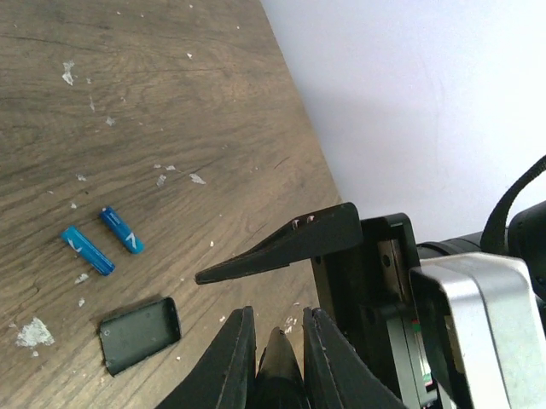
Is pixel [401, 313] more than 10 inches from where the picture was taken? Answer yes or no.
No
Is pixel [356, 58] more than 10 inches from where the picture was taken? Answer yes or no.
Yes
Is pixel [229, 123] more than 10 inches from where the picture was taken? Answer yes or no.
Yes
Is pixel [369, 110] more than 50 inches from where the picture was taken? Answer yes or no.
No
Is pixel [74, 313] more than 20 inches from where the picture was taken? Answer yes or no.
No
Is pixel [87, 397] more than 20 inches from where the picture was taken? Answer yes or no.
No
